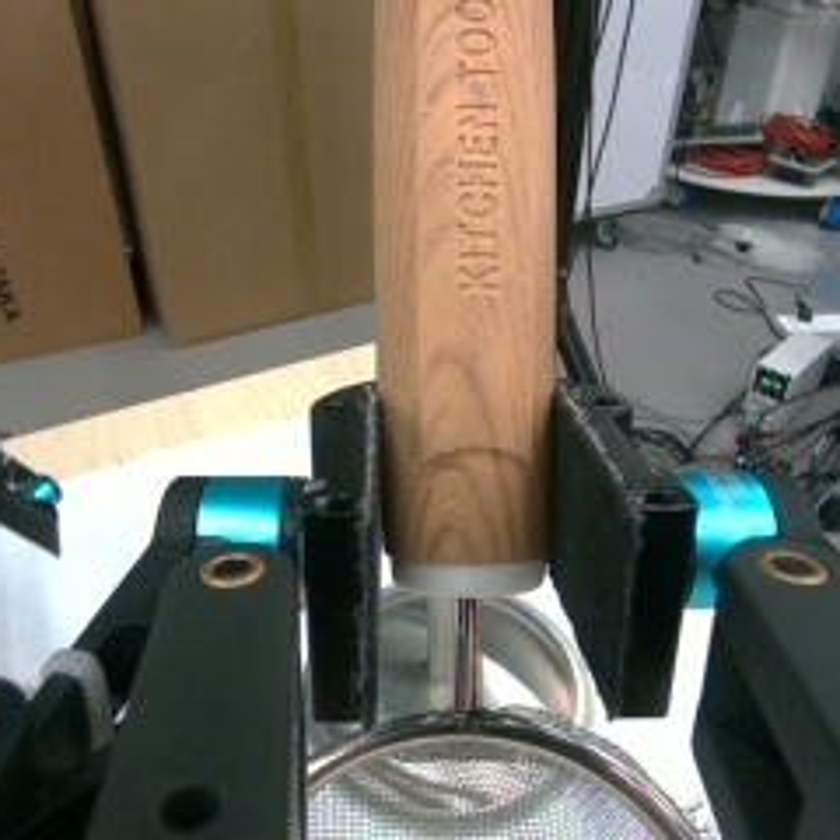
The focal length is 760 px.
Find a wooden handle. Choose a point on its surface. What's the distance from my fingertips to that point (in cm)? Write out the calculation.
Where the fingertips would meet: at (444, 463), depth ≈ 11.2 cm
Wooden handle: at (463, 50), depth ≈ 9.4 cm
Forward = object depth - fingertip depth = 9.4 - 11.2 = -1.8 cm
Right of the fingertips ≈ 0.1 cm
Down from the fingertips ≈ -5.2 cm
Distance = √(forward² + right² + down²) = √((-1.8)² + 0.1² + (-5.2)²) = 5.5 cm
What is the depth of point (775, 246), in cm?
244.6
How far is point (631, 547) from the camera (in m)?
0.07
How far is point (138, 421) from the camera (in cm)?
62.3
